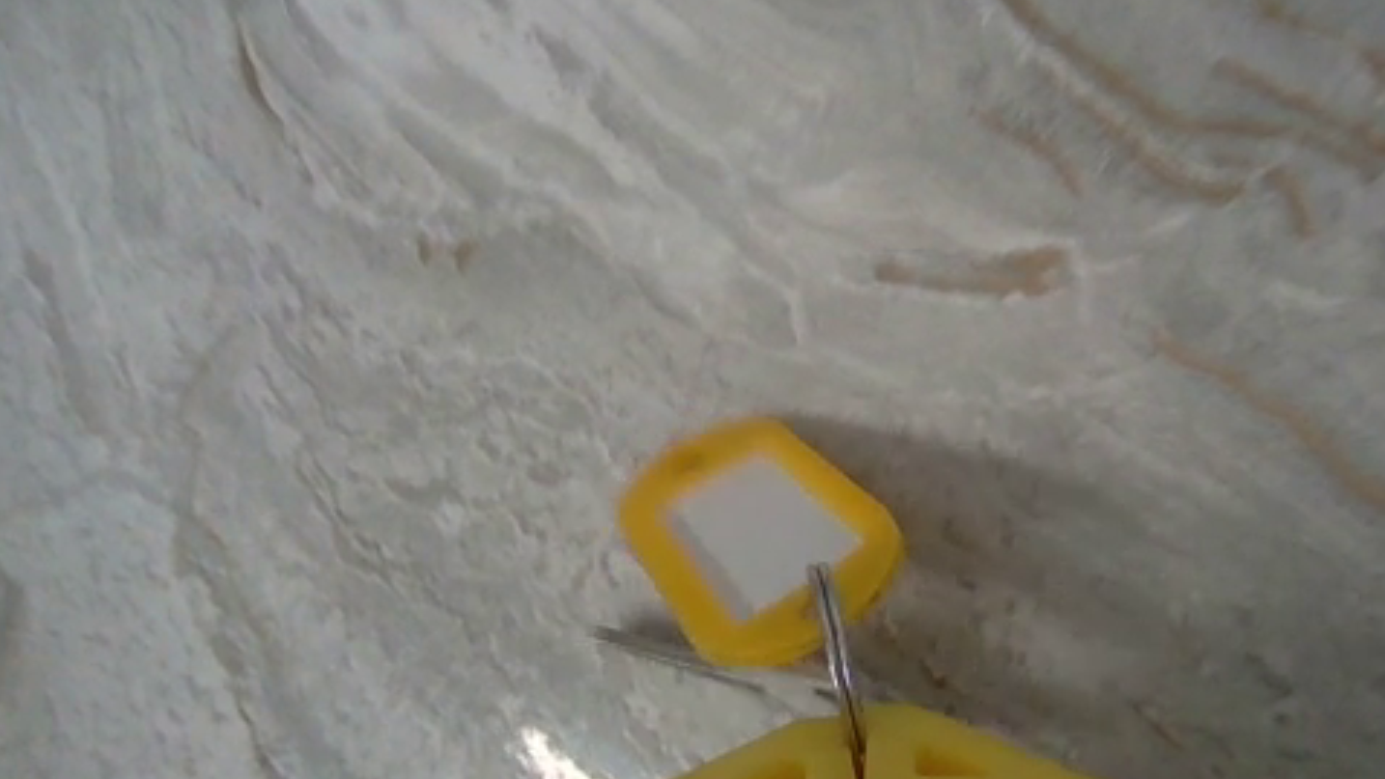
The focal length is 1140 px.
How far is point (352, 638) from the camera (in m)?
0.155
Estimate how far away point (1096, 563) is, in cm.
11.9
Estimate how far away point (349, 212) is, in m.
0.176
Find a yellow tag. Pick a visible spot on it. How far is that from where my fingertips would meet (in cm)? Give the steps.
Where the fingertips would meet: pixel (856, 771), depth ≈ 9.3 cm
Yellow tag: pixel (728, 516), depth ≈ 11.9 cm
Ahead = object depth - fingertip depth = 11.9 - 9.3 = 2.6 cm
Right of the fingertips ≈ -1.3 cm
Down from the fingertips ≈ -1.7 cm
Straight-line distance = sqrt(ahead^2 + right^2 + down^2) = sqrt(2.6^2 + (-1.3)^2 + (-1.7)^2) = 3.4 cm
